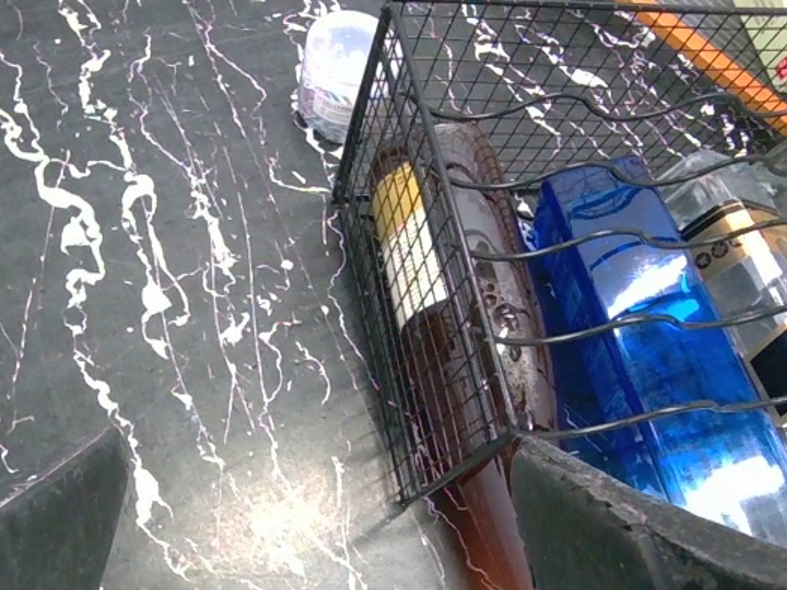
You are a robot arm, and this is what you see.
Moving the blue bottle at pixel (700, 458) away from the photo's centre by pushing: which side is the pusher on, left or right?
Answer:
Left
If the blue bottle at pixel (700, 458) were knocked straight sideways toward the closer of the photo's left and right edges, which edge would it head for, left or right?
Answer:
Right
